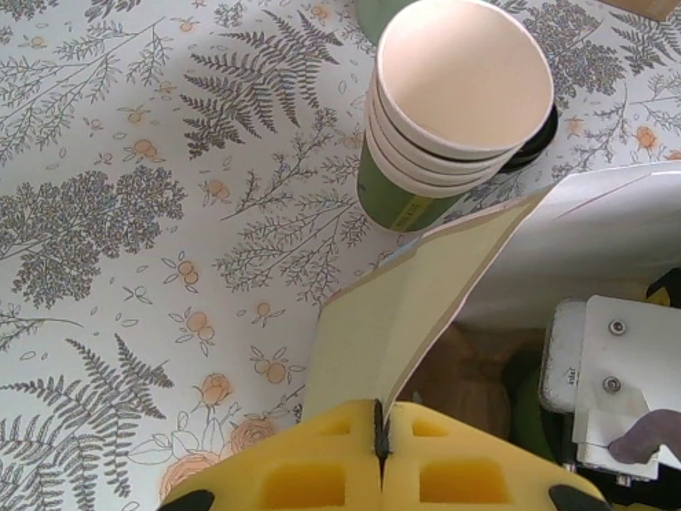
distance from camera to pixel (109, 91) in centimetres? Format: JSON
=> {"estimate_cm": 40}
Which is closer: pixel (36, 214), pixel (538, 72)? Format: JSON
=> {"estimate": "pixel (538, 72)"}
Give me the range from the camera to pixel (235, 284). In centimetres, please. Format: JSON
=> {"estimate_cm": 37}
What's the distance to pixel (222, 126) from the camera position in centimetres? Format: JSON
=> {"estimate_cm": 40}
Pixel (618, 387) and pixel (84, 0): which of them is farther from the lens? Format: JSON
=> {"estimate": "pixel (84, 0)"}
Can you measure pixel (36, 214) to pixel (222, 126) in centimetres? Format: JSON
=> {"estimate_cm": 14}
